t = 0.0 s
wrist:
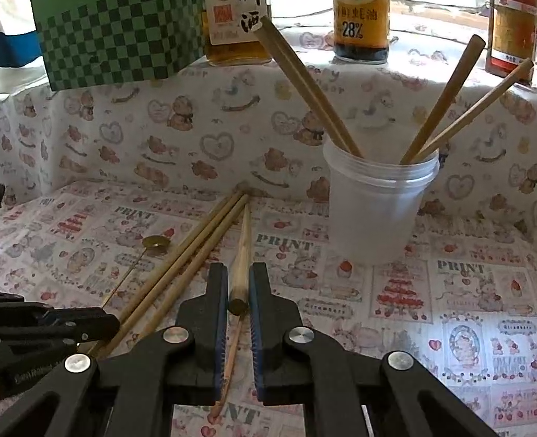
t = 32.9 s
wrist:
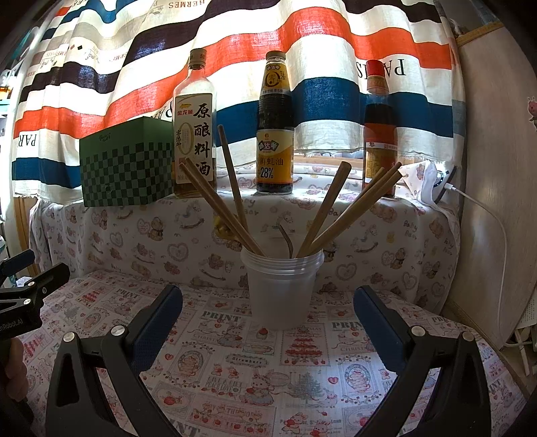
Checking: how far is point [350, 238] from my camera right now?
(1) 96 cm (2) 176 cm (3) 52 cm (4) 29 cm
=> (4) 29 cm
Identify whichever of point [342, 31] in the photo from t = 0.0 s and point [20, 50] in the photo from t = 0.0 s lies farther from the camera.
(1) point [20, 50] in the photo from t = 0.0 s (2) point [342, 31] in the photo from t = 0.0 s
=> (1) point [20, 50] in the photo from t = 0.0 s
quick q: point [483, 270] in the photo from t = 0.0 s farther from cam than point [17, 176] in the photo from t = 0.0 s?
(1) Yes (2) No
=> (2) No
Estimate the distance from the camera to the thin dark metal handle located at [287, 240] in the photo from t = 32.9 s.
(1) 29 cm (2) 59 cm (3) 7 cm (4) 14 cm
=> (1) 29 cm
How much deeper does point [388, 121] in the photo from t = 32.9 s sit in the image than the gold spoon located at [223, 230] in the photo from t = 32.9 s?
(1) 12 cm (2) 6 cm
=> (2) 6 cm
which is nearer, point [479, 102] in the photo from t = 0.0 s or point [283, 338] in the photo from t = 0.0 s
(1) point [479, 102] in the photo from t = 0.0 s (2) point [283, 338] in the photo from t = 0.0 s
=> (2) point [283, 338] in the photo from t = 0.0 s
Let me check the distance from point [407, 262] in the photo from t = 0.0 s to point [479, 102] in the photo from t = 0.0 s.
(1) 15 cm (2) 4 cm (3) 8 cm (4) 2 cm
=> (1) 15 cm
